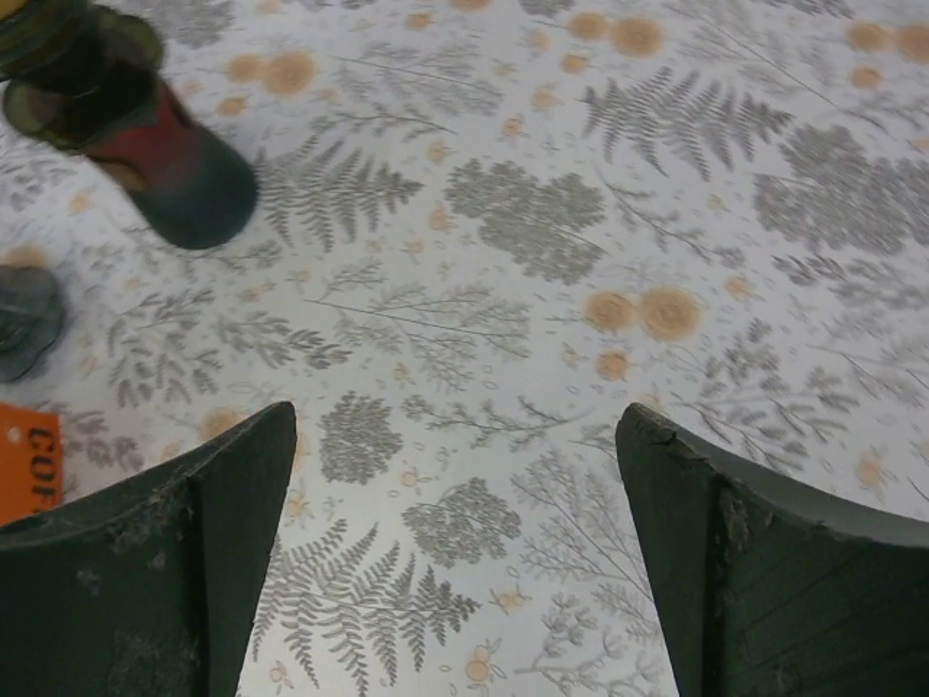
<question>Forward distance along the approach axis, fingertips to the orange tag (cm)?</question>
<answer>11.6 centimetres more.</answer>
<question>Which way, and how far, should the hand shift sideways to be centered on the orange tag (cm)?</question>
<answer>That's 28.4 centimetres left.</answer>
